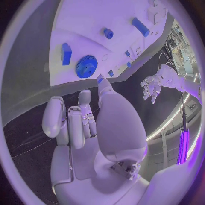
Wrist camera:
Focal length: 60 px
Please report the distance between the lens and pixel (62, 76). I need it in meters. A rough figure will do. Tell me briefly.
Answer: The depth of pixel (62, 76) is 0.12 m.
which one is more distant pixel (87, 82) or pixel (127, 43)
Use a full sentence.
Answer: When pixel (87, 82) and pixel (127, 43) are compared by camera distance, the farther is pixel (87, 82).
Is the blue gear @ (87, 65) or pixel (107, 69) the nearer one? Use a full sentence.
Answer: In the depth comparison of the blue gear @ (87, 65) and pixel (107, 69), the closer one is the blue gear @ (87, 65).
